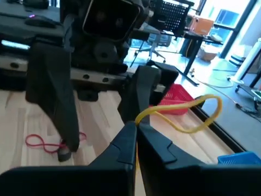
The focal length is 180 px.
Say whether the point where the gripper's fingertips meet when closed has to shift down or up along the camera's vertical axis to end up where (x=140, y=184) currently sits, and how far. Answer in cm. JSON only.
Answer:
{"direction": "down", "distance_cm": 14.0}

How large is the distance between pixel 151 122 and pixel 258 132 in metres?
2.444

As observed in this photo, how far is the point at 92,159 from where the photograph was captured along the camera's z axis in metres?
0.338

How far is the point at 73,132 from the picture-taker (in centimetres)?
10.9

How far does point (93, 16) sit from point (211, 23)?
308.5 cm

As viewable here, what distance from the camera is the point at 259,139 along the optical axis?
219.1 centimetres

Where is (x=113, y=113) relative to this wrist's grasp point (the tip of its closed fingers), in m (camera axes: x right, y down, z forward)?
(-0.050, 0.024, 0.369)

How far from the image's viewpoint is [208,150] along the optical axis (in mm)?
453

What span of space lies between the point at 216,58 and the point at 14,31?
5.789 meters

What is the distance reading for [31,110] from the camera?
404 mm

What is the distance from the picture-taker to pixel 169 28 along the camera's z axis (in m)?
2.239

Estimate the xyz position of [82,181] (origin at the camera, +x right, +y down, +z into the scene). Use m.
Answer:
(-0.009, 0.016, 0.034)

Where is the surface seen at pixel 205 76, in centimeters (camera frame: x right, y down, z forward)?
(152.7, -43.7, 366.5)

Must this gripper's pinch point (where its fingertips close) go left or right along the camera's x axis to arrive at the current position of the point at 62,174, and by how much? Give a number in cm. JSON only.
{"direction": "left", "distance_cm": 1.8}

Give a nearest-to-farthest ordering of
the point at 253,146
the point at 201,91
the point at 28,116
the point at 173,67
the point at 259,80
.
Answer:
1. the point at 173,67
2. the point at 28,116
3. the point at 253,146
4. the point at 201,91
5. the point at 259,80

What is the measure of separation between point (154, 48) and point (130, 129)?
3.805 metres

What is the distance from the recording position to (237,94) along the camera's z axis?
324.6cm

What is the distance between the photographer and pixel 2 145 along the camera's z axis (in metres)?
0.310

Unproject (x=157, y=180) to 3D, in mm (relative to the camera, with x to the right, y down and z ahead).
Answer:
(10, 30, 65)

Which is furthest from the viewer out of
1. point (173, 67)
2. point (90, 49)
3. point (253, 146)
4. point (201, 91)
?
point (201, 91)

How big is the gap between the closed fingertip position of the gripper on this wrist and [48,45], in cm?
9.0

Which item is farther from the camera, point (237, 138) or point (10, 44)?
point (237, 138)

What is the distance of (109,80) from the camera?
7.19 inches

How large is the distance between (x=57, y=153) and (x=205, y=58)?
15.891 ft

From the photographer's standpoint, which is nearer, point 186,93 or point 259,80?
point 186,93

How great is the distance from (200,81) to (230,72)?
1556 millimetres

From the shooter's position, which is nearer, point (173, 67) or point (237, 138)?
point (173, 67)
